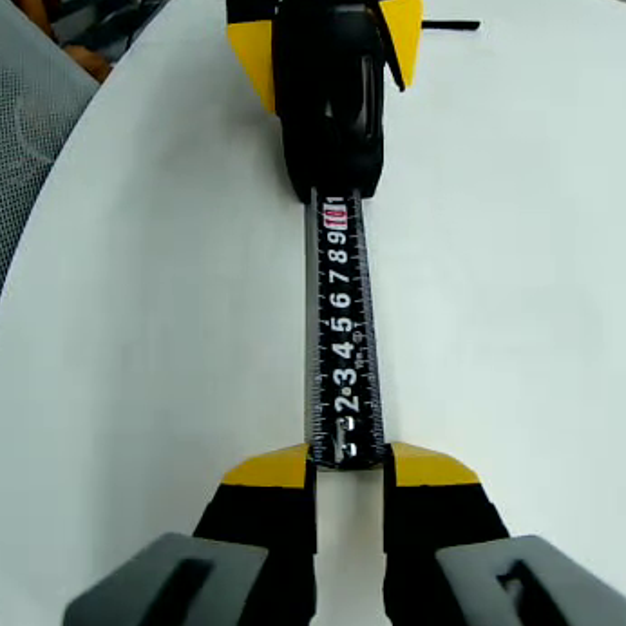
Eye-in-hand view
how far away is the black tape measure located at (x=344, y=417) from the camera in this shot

121mm.

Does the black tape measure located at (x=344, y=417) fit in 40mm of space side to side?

yes

